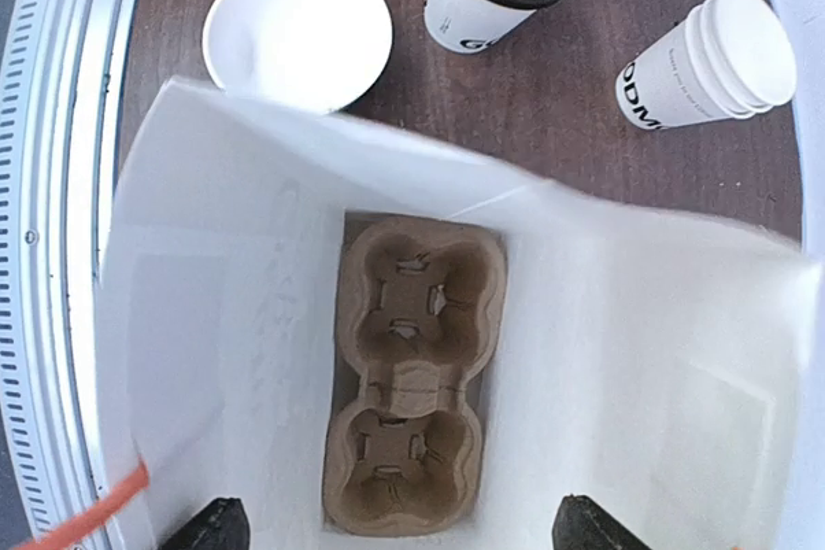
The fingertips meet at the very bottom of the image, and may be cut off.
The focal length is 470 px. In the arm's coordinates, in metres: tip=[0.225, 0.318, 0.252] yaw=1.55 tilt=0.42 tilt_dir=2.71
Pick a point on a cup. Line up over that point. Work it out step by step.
Cup: at (722, 65)
Spot straight below the gripper: (341, 348)
Offset right in the picture ≈ 0.230 m
Offset up in the picture ≈ 0.183 m
Picture right, in the arm's axes = (cos(yaw), sin(yaw)) = (cos(1.55), sin(1.55)) = (0.021, 1.000)
Picture up, in the arm's axes = (-sin(yaw), cos(yaw)) = (-1.000, 0.021)
Move = offset right × picture right + offset up × picture up = 0.230 × (0.021, 1.000) + 0.183 × (-1.000, 0.021) = (-0.178, 0.234) m
Goal = tip + move = (0.225, 0.318) + (-0.178, 0.234) = (0.047, 0.552) m
Length of the move = √((-0.178)² + 0.234²) = 0.294 m
Lined up to begin with (within 0.02 m)? 0.294 ≥ 0.02, so no
